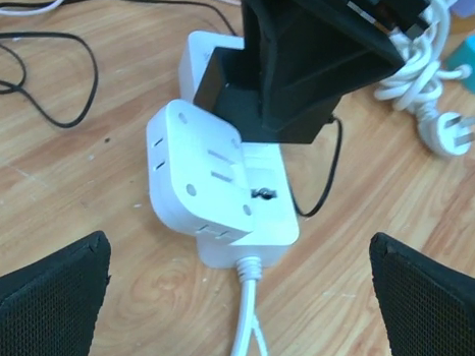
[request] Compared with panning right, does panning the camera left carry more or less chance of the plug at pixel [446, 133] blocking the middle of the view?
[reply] less
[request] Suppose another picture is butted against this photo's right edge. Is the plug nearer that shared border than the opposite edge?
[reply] yes
